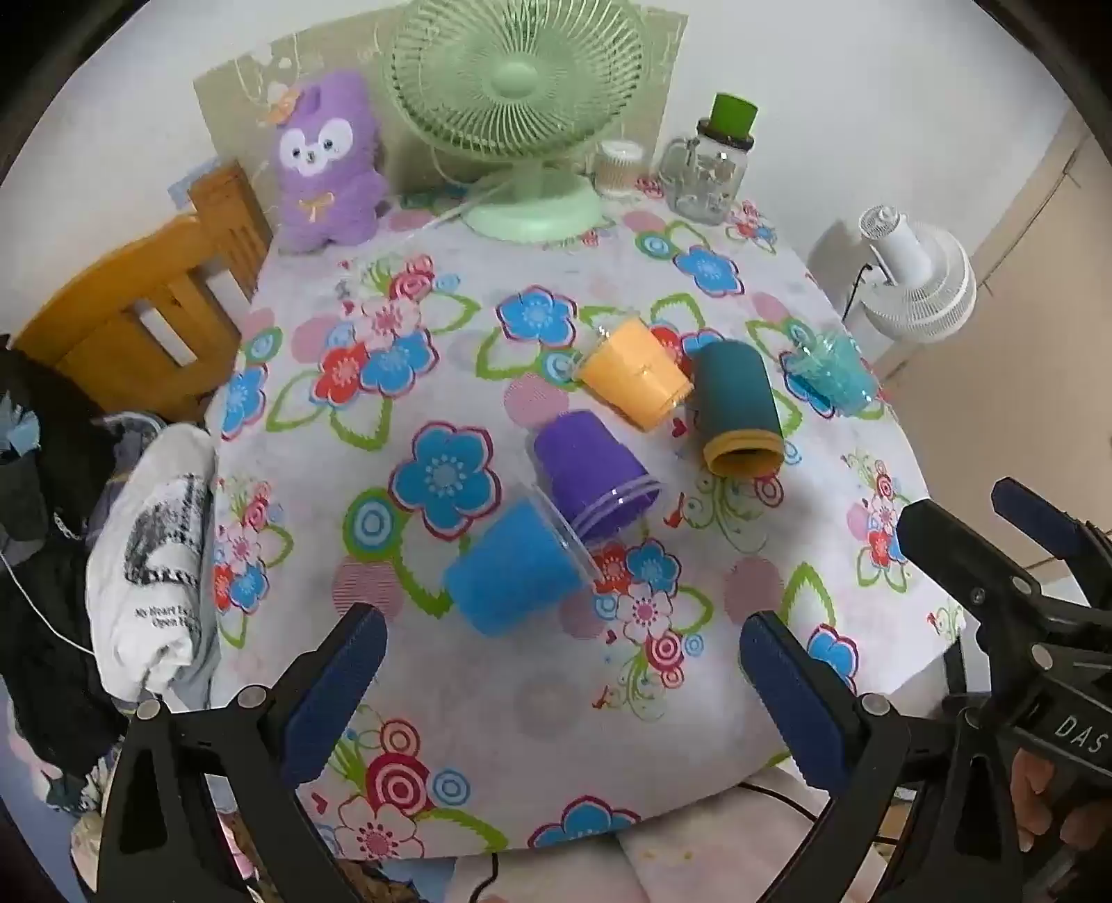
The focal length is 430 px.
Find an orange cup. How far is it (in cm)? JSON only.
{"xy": [631, 371], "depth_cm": 30.0}
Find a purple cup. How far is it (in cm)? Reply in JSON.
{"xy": [600, 487], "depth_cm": 25.2}
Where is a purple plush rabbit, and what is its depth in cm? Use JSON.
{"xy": [333, 189], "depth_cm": 34.1}
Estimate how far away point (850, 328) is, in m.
1.037
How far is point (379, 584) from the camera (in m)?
0.285
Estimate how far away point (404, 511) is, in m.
0.306
